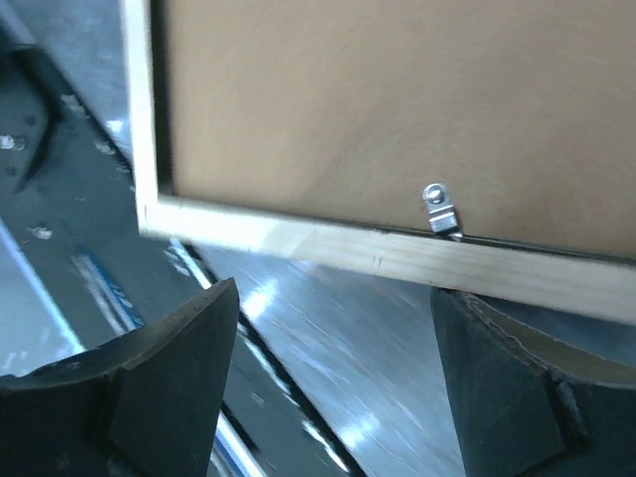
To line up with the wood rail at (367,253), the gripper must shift right.
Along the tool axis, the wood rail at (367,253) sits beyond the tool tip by 11 mm.
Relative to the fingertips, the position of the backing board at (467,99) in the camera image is higher.
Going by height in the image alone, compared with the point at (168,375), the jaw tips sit higher.
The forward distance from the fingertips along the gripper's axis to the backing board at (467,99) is 37 mm.
